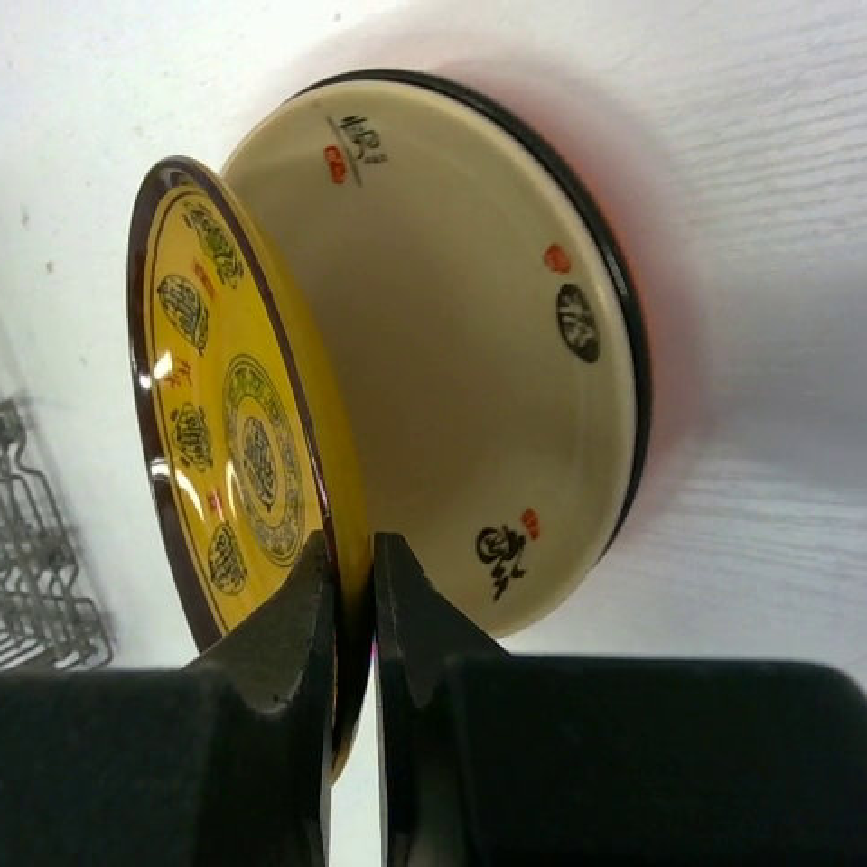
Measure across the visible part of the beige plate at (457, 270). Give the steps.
Real size ≈ 12.8 cm
Opposite edges: (362, 73), (577, 584)
Apparent size = √((577 - 362)² + (584 - 73)²) = 554 px
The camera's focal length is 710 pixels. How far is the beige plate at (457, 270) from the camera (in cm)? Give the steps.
Depth = focal length × real size / apparent size = 710 × 12.8 / 554 = 16.4 cm
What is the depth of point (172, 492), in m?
0.243
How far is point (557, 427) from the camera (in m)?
0.166
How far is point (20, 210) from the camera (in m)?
0.341
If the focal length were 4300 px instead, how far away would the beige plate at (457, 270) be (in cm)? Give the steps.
Depth = focal length × real size / apparent size = 4300 × 12.8 / 554 = 99.4 cm
